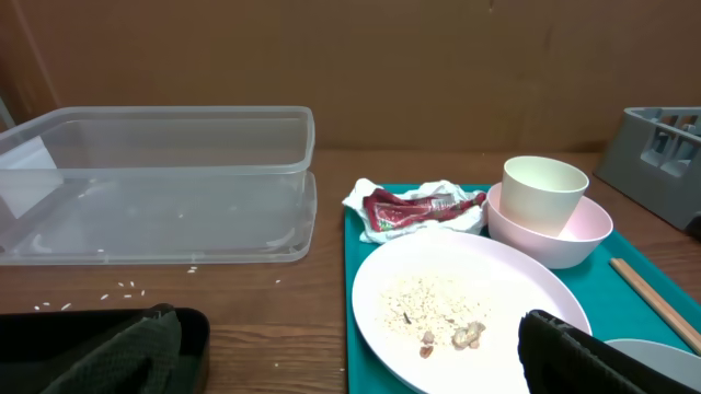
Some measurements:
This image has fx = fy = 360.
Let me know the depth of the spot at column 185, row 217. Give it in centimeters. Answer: 35.0 centimeters
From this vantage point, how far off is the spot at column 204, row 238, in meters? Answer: 0.365 meters
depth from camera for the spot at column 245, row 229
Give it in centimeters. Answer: 36.6 centimeters
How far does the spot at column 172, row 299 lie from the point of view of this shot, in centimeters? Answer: 31.4 centimeters
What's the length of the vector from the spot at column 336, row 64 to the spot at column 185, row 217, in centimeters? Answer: 32.7 centimeters
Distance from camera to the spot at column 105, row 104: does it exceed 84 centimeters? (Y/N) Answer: N
